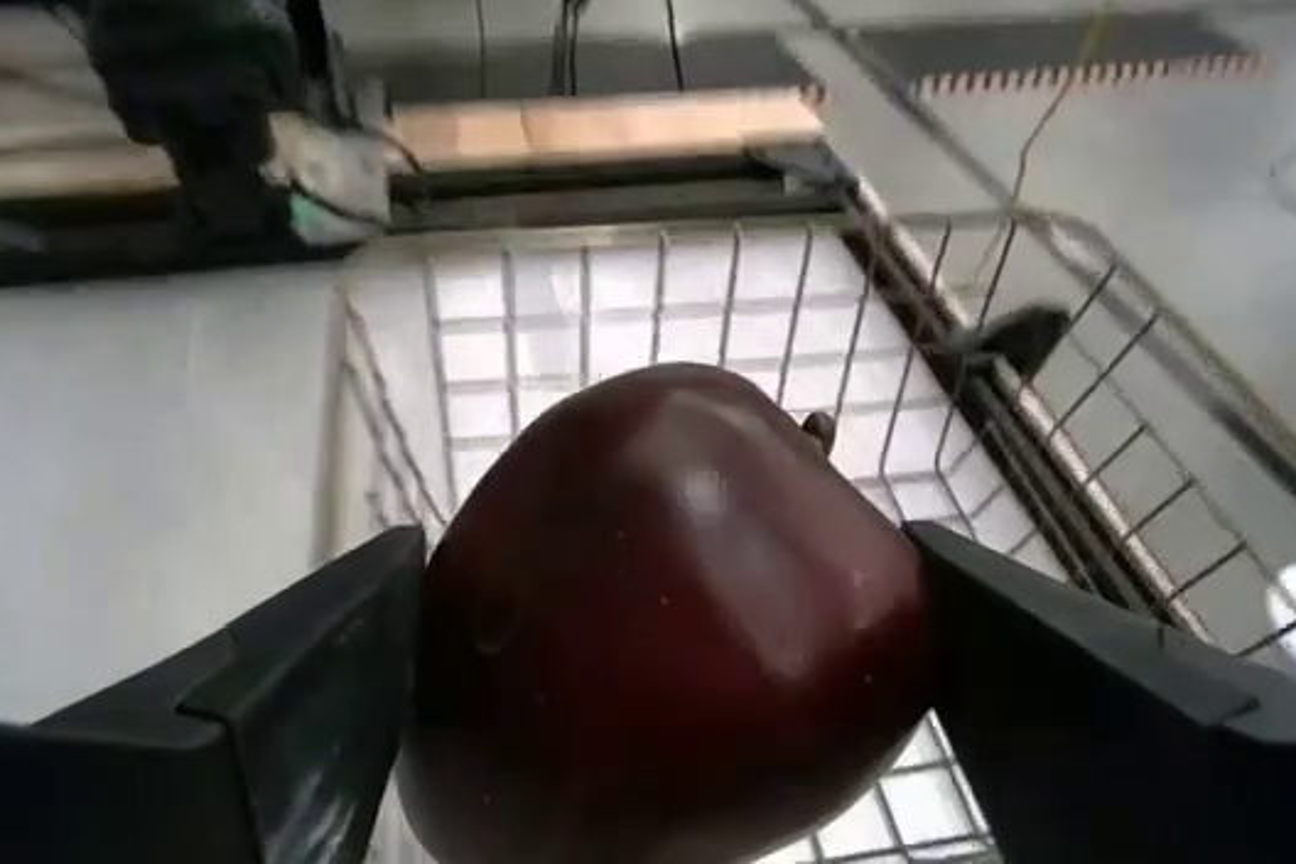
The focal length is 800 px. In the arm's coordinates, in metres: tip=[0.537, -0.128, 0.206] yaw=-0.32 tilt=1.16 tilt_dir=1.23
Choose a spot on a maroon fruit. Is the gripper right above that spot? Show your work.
Maroon fruit: pixel (666, 605)
Spot straight below the gripper: (665, 561)
Error right in the picture ≈ -0.003 m
Error up in the picture ≈ -0.019 m
Picture right, in the arm's axes = (cos(yaw), sin(yaw)) = (cos(-0.32), sin(-0.32)) = (0.949, -0.315)
Picture up, in the arm's axes = (-sin(yaw), cos(yaw)) = (0.315, 0.949)
Move = error right · picture right + error up · picture up = -0.003 · (0.949, -0.315) + (-0.019) · (0.315, 0.949) = (-0.009, -0.017) m
Goal = tip + move = (0.537, -0.128) + (-0.009, -0.017) = (0.528, -0.145) m
Length of the move = √((-0.009)² + (-0.017)²) = 0.019 m
Lined up (within 0.02 m)? 0.019 < 0.02, so yes
